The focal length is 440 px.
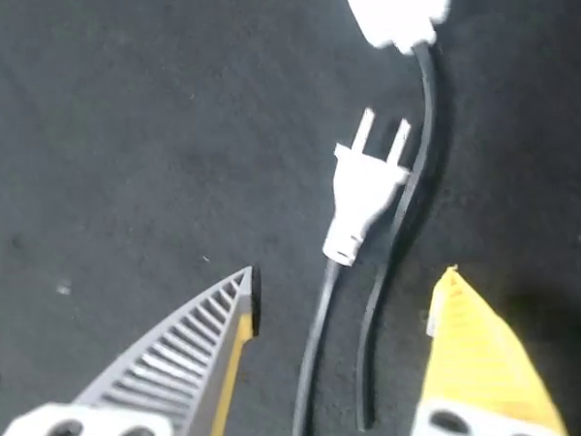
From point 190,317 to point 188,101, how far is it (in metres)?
0.111

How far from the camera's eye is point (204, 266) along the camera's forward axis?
0.594 feet

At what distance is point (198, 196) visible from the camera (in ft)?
0.600

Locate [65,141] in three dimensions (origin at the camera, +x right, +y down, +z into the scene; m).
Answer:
(-0.109, -0.037, 0.210)

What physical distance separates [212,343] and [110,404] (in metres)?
0.024

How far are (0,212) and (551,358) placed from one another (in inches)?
9.89

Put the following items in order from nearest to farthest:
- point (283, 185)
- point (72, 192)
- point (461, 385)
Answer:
point (461, 385)
point (283, 185)
point (72, 192)

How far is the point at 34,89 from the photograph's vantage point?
218 mm

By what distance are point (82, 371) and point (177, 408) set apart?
0.151 meters

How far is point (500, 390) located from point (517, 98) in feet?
0.320

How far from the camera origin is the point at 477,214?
146 millimetres

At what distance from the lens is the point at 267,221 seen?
6.76 inches

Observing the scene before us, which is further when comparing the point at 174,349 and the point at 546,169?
the point at 546,169

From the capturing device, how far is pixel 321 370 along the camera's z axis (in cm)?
16.4

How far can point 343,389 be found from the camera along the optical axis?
0.162 meters

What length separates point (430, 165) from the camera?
0.152 metres

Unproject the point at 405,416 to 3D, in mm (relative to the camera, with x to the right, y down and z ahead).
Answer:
(39, 68, 154)

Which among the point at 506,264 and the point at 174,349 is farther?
the point at 506,264

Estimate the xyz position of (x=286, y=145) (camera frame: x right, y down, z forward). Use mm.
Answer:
(-2, -28, 169)

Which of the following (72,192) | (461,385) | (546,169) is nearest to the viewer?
(461,385)

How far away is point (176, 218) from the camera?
0.611ft

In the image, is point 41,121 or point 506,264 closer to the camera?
point 506,264

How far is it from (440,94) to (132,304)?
15.1cm
